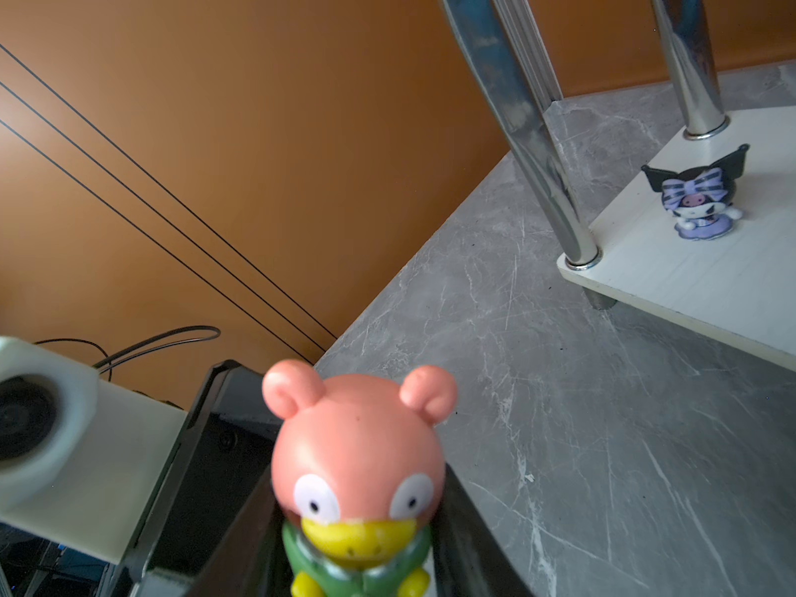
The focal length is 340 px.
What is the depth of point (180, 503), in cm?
11.6
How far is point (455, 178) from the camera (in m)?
0.674
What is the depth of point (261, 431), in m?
0.136
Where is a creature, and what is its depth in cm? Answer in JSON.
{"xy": [357, 465], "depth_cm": 6.5}
